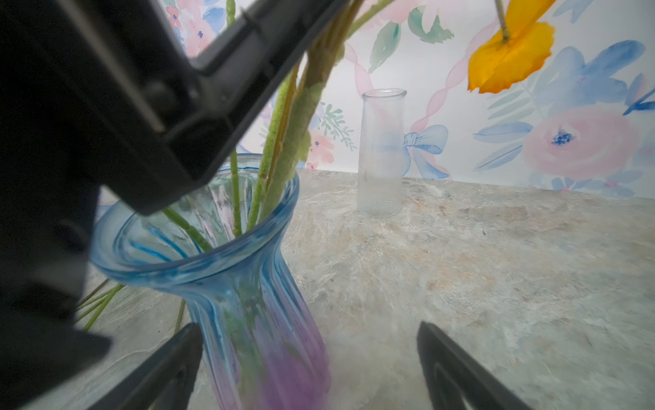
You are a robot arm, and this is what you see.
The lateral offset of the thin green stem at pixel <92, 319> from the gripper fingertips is 30.9 cm to the left.
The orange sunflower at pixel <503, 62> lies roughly 24.1 cm from the fingertips.
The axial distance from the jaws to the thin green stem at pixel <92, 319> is 16.6 cm.
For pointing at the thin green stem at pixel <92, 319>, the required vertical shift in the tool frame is down.
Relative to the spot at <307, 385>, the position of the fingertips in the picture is higher.
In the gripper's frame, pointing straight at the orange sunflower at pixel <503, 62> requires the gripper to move up.
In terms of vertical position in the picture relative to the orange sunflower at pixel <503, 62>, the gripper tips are further down.
